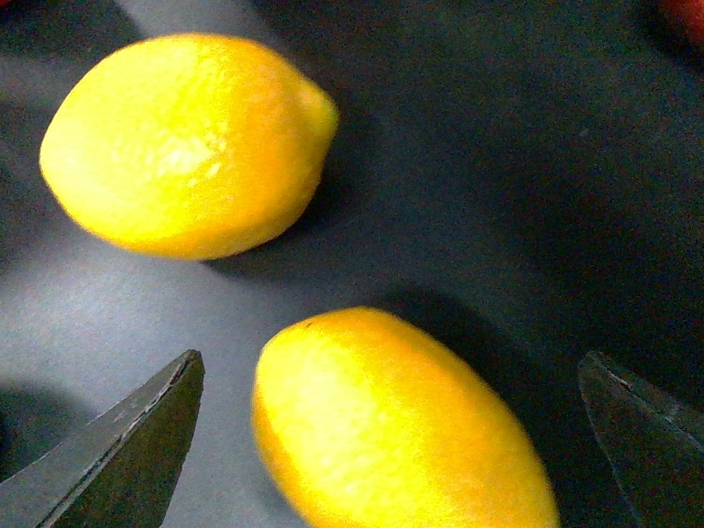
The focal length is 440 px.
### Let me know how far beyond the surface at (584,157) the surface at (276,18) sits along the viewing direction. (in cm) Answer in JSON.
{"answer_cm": 2.8}

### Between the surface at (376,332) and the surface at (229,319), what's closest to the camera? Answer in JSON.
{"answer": "surface at (376,332)"}

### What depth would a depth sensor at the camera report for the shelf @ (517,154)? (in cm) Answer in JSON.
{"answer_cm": 15.9}

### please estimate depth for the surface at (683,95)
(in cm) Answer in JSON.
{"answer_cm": 15.7}

